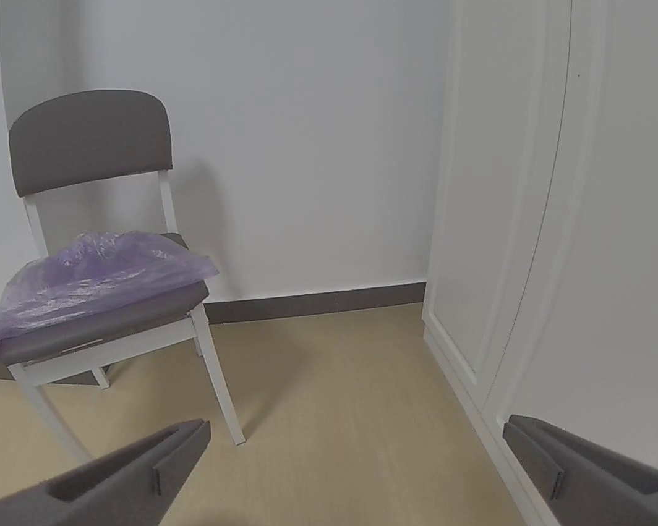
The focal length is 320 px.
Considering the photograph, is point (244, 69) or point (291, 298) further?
point (291, 298)

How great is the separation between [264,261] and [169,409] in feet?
1.793

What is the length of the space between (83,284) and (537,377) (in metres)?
0.773

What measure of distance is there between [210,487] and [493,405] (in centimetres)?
65.1

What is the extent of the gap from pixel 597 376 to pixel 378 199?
2.657 ft

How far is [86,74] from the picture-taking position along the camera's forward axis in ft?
2.382

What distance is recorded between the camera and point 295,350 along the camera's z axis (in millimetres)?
1018

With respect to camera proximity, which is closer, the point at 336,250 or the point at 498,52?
the point at 498,52

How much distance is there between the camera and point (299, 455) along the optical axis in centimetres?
68.0

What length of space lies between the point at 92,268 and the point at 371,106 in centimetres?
82.9

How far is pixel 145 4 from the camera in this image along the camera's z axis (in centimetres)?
67.2

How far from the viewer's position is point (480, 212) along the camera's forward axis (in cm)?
62.3

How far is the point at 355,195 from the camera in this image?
39.95 inches

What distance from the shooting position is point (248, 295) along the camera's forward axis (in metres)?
1.123

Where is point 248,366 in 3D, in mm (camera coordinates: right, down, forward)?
(-252, 318, 954)

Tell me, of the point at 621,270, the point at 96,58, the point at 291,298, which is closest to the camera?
the point at 621,270

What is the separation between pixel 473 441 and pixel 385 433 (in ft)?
0.730

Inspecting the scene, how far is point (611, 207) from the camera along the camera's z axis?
0.307m

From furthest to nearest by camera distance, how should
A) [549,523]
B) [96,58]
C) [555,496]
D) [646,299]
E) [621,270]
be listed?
[96,58] → [549,523] → [621,270] → [646,299] → [555,496]

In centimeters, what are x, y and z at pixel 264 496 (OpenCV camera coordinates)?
(-14.5, 50.0, 58.9)

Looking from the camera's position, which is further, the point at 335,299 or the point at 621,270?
the point at 335,299

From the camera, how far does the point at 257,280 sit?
110.2 cm

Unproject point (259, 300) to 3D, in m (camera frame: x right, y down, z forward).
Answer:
(-0.250, 0.134, 1.132)
